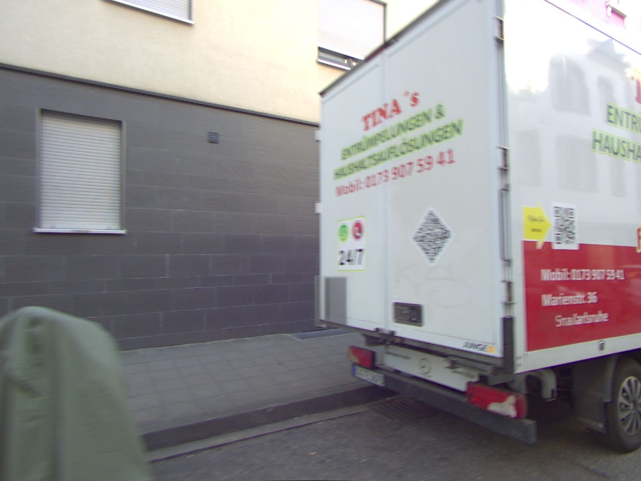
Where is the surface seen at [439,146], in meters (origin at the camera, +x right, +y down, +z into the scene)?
(0.80, -0.61, 2.69)

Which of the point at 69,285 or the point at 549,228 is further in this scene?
the point at 69,285

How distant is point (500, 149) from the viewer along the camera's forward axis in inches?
91.0

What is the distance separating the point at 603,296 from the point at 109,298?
5.14 m

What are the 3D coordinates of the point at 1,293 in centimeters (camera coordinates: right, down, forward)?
(-361, 58, 438)

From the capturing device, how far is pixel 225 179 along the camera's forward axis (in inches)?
226

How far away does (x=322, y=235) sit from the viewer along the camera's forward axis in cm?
398

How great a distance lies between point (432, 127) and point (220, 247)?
3788 millimetres

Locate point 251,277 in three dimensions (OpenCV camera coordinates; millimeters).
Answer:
(-1046, 542, 5953)

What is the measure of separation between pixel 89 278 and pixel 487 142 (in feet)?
15.5

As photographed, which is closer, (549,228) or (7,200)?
(549,228)

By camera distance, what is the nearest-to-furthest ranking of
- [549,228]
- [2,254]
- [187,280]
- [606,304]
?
[549,228]
[606,304]
[2,254]
[187,280]

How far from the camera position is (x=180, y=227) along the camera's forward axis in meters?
5.40

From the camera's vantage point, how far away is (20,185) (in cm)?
450

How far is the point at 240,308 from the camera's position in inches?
233

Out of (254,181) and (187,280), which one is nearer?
(187,280)

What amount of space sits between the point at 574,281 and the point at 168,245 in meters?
4.63

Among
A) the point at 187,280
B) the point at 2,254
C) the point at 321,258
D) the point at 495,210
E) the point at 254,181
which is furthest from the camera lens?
the point at 254,181

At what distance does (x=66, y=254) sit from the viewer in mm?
4729

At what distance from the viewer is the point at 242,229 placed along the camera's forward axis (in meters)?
5.91

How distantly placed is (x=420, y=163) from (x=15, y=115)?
4587mm

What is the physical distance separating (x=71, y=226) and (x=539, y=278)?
506 cm

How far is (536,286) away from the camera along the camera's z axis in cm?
242
